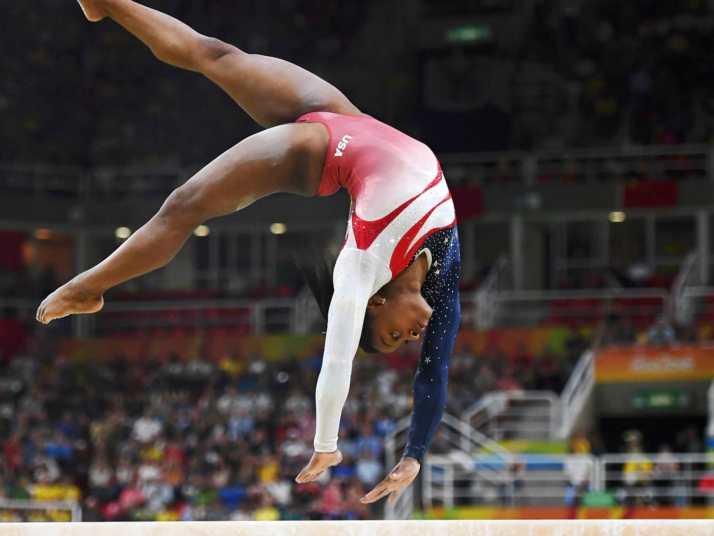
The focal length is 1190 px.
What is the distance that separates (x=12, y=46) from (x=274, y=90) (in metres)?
21.2

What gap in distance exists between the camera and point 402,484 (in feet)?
16.5

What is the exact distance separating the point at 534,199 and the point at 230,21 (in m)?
8.63

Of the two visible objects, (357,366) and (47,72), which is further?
(47,72)

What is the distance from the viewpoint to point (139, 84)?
83.9 ft

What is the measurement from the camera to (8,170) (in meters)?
23.6

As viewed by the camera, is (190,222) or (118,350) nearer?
(190,222)

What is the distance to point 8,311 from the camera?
881 inches

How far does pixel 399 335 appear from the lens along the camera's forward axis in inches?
195

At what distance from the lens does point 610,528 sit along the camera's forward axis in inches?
171

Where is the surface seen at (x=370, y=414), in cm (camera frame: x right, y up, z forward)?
(19, -199, 1624)

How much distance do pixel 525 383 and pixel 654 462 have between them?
14.0 ft

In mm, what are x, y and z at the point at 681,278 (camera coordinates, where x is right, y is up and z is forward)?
(5331, -171, 19475)

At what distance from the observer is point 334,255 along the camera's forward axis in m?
5.57

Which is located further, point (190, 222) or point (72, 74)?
point (72, 74)

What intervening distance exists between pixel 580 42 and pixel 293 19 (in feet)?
20.8

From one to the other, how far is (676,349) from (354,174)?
13.0 m

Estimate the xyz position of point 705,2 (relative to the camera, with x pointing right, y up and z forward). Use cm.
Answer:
(676, 516, 2300)

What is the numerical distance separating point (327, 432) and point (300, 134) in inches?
49.4

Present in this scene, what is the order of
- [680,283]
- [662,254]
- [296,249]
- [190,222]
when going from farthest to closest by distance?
[662,254]
[680,283]
[296,249]
[190,222]

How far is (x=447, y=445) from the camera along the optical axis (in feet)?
49.1

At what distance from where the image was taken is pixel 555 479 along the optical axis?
14.1 metres

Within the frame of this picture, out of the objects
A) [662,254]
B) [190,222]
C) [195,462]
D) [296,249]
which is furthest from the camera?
[662,254]
